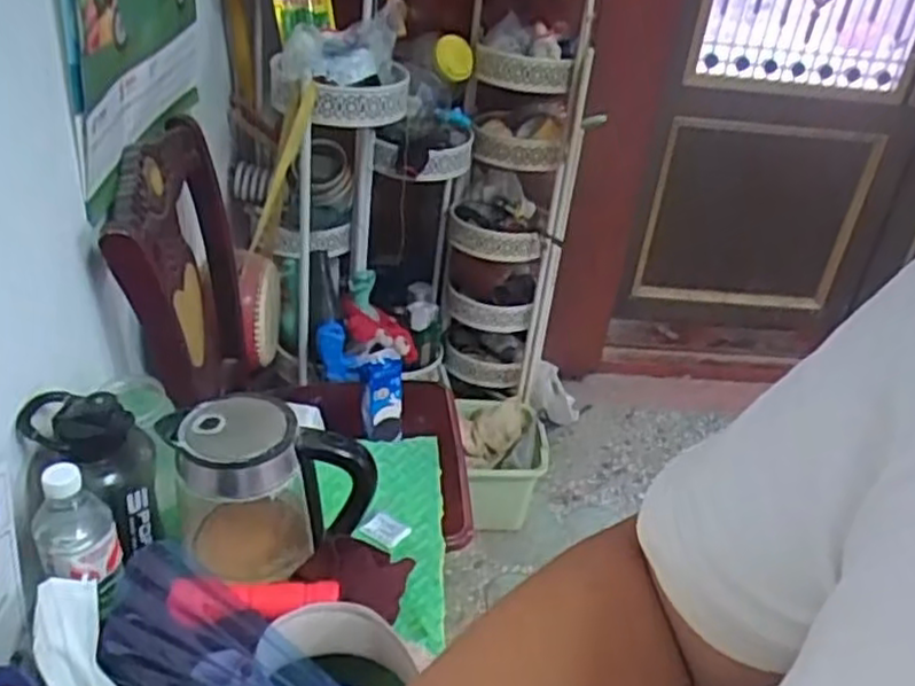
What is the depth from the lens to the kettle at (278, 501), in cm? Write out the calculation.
Edges: (175, 481), (377, 481)
Actual size parallel to the image plane ≈ 22.1 cm
Size in pixels = 377 − 175 = 202 px
Focal length ≈ 810 px
Distance = focal length × actual size ÷ size in pixels = 810 × 22.1 ÷ 202 = 88.6 cm
